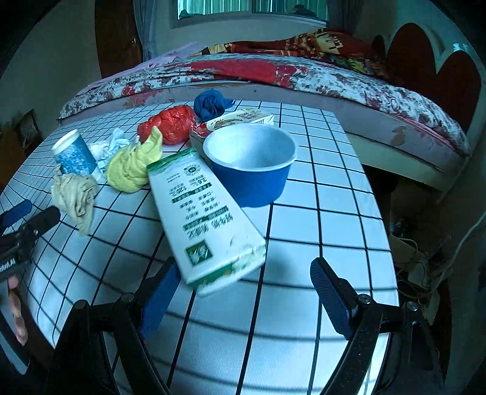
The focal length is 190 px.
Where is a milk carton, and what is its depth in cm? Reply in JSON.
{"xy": [207, 219], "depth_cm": 11.9}
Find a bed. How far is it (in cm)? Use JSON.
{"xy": [304, 76], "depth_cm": 36.9}
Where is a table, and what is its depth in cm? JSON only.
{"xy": [334, 194], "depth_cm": 18.0}
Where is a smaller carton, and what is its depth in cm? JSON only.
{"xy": [240, 117], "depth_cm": 23.3}
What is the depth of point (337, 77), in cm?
36.0
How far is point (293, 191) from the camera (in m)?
0.185
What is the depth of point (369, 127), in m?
0.404
